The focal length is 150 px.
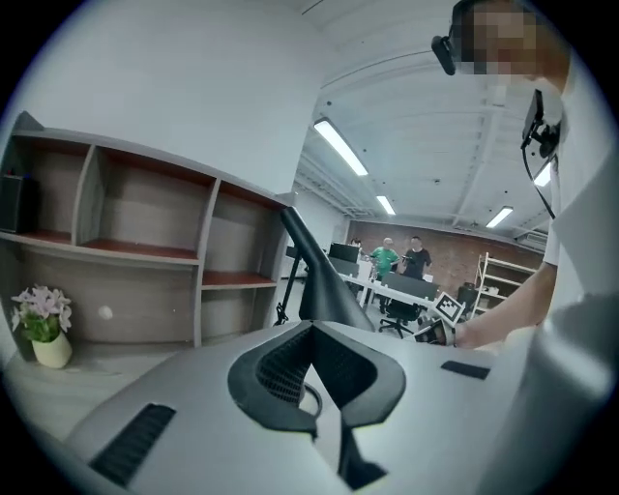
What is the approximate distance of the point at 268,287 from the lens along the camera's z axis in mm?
527

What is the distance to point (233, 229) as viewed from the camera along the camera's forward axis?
47.8 centimetres

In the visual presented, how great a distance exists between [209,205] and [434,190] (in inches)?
150.83

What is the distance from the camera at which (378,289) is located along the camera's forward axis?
82.17 inches

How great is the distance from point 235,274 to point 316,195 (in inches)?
159.18

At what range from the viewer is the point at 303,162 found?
264.9 cm

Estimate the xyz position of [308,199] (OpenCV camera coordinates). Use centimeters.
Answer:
(-3.6, -135.5, 395.7)

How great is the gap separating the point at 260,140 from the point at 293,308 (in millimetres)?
2473

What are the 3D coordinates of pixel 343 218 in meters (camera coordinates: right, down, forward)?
(1.212, -1.028, 5.009)

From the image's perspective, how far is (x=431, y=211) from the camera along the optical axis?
11.042 feet

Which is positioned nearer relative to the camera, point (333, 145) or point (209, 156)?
point (209, 156)

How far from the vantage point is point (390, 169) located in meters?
2.398

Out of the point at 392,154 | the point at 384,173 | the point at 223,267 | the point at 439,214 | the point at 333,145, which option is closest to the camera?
the point at 223,267

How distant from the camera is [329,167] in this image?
280.5cm

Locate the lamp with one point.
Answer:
(324, 281)

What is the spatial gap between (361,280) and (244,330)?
212.1 centimetres

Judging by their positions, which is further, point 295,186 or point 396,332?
point 295,186

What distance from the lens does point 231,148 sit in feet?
1.346
